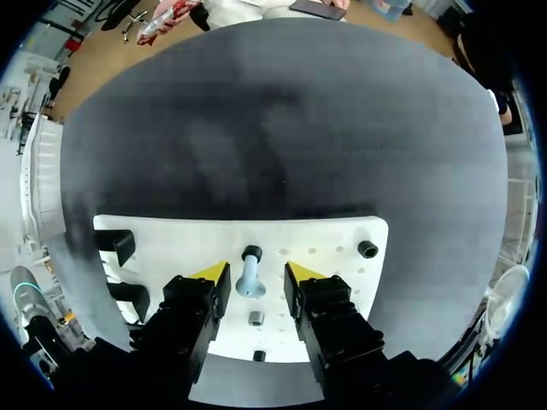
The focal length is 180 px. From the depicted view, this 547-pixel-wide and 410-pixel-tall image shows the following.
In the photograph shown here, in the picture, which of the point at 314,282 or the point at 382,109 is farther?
the point at 382,109

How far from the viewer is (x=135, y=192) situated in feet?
0.459

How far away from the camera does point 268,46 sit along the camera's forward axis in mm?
113

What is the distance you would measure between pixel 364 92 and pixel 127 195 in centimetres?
23.0

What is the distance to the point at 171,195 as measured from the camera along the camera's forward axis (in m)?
0.135

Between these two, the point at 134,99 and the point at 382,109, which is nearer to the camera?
the point at 382,109

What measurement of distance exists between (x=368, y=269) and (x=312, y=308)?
73 mm

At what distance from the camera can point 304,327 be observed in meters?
0.068

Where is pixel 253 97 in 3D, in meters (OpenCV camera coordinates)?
(-0.008, -0.075, 0.119)

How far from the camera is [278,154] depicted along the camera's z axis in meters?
0.121

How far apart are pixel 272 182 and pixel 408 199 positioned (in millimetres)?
112

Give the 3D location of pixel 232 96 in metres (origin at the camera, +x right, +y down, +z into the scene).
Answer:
(-0.023, -0.078, 0.121)

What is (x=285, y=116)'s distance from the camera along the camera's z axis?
11.8 centimetres

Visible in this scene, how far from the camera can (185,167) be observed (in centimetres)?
13.1

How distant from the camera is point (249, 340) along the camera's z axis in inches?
5.24

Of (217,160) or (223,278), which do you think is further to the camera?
(217,160)

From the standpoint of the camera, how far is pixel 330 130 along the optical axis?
0.115 m

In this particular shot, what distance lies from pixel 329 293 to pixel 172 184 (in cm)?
13.4

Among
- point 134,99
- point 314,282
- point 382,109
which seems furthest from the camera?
point 134,99

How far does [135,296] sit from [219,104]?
0.187 meters

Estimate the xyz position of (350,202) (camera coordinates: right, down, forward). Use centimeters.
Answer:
(6.2, 0.2, 11.8)

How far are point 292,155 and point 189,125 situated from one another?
0.084m

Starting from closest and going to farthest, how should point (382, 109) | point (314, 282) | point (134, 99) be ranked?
point (314, 282) < point (382, 109) < point (134, 99)
